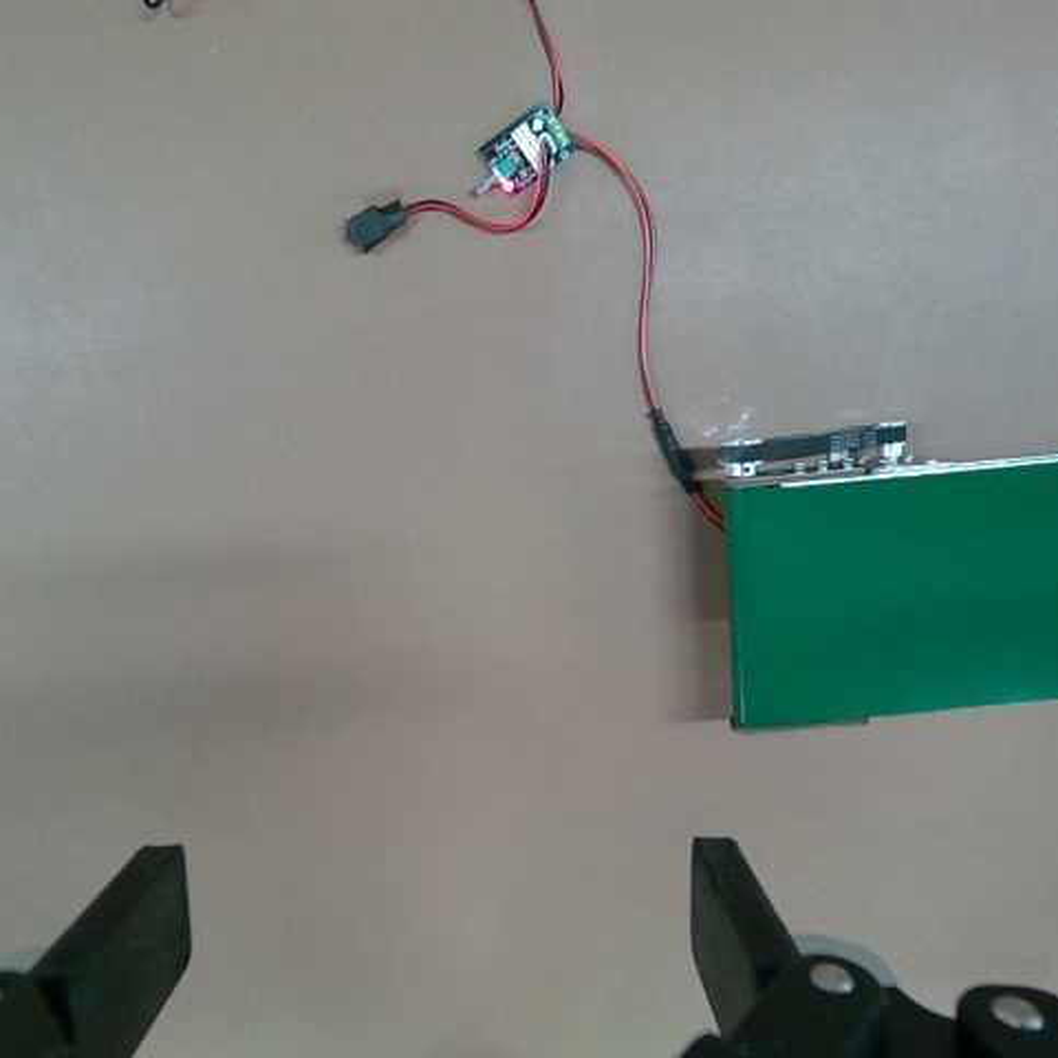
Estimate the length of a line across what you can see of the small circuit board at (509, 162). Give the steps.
Physical size ≈ 6.4 cm
Edges: (474, 189), (561, 124)
Size in pixels = √((561 − 474)² + (189 − 124)²) = 109 px
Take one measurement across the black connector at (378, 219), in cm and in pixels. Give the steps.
Physical size ≈ 3.9 cm
Edges: (349, 242), (400, 203)
Size in pixels = √((400 − 349)² + (242 − 203)²) = 64 px
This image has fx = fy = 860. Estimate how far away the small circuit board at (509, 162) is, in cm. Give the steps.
Depth = focal length × physical size / size in pixels = 860 × 6.4 / 109 = 50.5 cm
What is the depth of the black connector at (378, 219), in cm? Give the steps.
Depth = focal length × physical size / size in pixels = 860 × 3.9 / 64 = 52.4 cm
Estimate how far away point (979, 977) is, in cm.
63.2
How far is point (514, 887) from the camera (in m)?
0.617
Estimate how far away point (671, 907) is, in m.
0.621
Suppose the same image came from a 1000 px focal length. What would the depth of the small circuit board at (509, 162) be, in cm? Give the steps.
Depth = focal length × physical size / size in pixels = 1000 × 6.4 / 109 = 58.7 cm
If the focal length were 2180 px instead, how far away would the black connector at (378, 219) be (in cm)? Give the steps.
Depth = focal length × physical size / size in pixels = 2180 × 3.9 / 64 = 132.8 cm
